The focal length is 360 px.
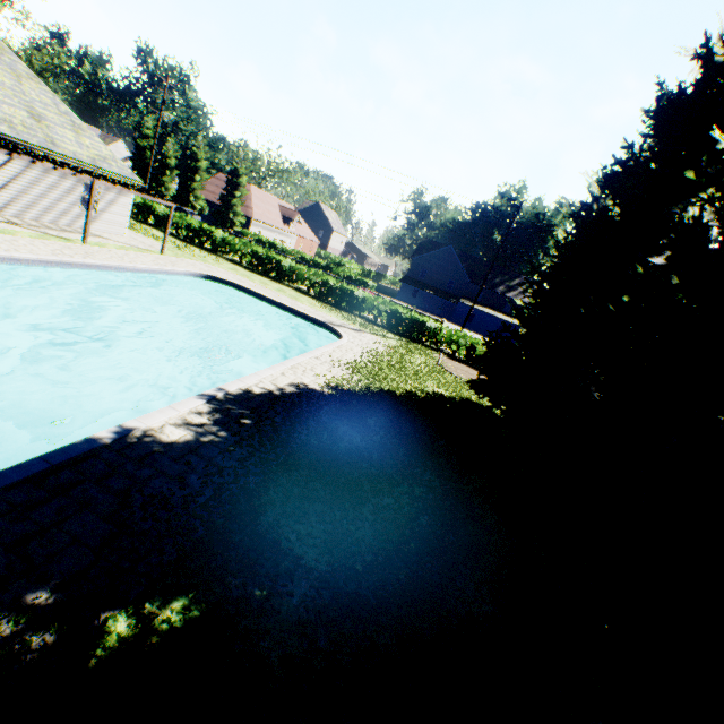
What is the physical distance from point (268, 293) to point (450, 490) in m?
18.1

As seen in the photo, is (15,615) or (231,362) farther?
(231,362)

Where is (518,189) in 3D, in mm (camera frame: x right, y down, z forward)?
(30946, -34074, 71500)

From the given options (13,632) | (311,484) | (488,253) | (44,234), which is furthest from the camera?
(488,253)

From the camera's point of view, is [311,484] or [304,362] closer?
[311,484]

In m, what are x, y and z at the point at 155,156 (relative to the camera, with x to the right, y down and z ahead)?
(-28.91, -28.75, 50.69)

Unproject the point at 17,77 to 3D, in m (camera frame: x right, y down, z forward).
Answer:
(-16.41, -13.56, 17.25)

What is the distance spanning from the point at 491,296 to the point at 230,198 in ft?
137

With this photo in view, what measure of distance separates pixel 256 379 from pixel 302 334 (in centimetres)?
1160

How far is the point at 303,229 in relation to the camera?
69.1 meters

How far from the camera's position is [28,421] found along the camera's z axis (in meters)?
8.87

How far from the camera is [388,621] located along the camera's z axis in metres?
4.95

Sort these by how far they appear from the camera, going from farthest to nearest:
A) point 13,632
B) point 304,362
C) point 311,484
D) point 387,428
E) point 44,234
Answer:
point 44,234, point 304,362, point 387,428, point 311,484, point 13,632

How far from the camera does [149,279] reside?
18281 mm

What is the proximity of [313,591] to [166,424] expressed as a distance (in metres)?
4.26

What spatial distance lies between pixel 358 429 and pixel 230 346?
12818 mm

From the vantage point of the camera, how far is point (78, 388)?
431 inches

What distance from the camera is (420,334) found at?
2745 centimetres

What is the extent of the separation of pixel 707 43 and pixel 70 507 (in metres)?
15.7

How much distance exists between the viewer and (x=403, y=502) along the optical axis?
25.0 ft

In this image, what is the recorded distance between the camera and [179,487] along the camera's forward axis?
5.69 meters

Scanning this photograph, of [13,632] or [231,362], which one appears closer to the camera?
[13,632]

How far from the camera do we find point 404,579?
5.73m
